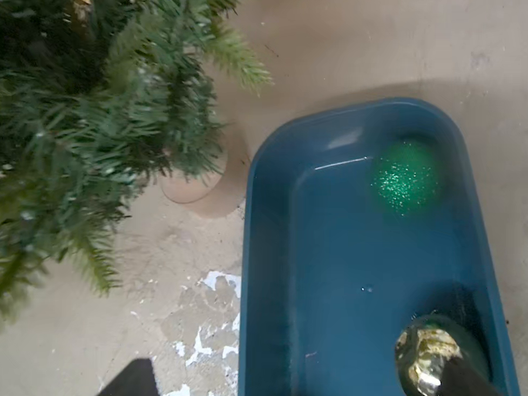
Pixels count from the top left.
Estimate the camera's range to the green glitter ball at x=405, y=178. Give it in centimetres.
Answer: Approximately 27.6 cm.
How far is the small gold ball at x=424, y=358 from where the picture was taken? Give it in centimetres.
Answer: Close to 22.4 cm.
From this photo, how wide is the green glitter ball at x=405, y=178? Give it in centimetres.
Answer: 5.4 cm wide.
